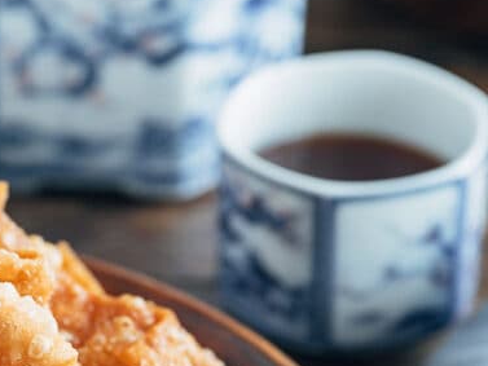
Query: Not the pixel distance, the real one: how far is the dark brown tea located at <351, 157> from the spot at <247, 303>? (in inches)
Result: 2.1 in
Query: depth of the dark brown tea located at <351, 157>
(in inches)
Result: 28.2 in
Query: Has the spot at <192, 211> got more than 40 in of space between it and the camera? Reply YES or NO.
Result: NO
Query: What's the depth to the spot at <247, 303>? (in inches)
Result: 27.5 in
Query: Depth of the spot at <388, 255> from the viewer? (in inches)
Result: 26.6 in
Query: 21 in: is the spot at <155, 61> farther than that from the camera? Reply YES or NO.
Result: YES
